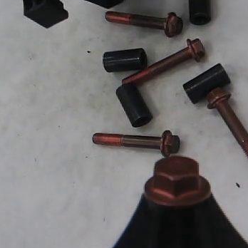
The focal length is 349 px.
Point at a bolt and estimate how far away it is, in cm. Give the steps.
Pixel: (177, 182)
Edges: (147, 181), (207, 181)
Size in the image = 207 - 147 = 60 px
Real size ≈ 1.8 cm
Depth = focal length * real size / size in the image = 349 * 1.8 / 60 = 10.5 cm
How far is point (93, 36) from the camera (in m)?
0.322
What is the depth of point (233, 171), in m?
0.258
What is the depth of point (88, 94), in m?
0.309
